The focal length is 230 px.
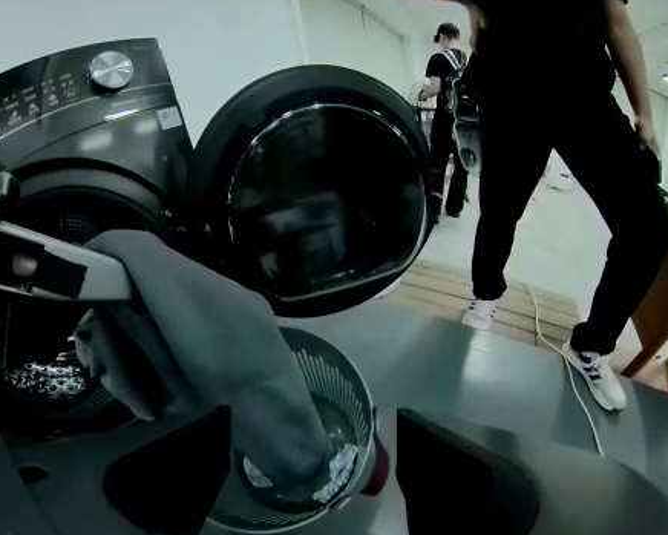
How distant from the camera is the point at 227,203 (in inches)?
12.20

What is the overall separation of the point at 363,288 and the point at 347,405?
0.259m

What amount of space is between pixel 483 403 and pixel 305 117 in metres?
0.731

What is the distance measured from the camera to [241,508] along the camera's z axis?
0.977 ft

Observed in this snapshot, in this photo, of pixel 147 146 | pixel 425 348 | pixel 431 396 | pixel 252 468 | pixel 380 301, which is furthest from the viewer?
pixel 380 301

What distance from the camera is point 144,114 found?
25.8 centimetres

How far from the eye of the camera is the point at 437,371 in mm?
597

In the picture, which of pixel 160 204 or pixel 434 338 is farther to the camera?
pixel 434 338

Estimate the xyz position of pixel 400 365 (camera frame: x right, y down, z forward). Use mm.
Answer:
(200, 282, 630)

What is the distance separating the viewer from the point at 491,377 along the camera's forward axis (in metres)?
0.554

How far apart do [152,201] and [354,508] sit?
0.705m

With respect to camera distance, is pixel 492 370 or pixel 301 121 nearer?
pixel 301 121

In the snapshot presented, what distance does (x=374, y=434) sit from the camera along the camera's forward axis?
25.2cm

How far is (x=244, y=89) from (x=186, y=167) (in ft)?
0.533

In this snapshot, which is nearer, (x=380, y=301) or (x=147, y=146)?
(x=147, y=146)

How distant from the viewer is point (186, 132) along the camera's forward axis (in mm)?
326

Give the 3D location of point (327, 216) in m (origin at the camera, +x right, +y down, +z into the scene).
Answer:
(-0.011, -0.082, 0.374)

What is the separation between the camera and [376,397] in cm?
55.1

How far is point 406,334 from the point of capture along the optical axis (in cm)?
72.8

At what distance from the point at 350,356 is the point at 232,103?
2.193 feet

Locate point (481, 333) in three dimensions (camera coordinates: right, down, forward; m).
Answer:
(0.504, 0.208, 0.698)

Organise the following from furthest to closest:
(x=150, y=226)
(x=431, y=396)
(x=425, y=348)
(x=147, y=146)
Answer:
1. (x=425, y=348)
2. (x=431, y=396)
3. (x=150, y=226)
4. (x=147, y=146)

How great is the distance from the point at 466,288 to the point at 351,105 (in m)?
1.025
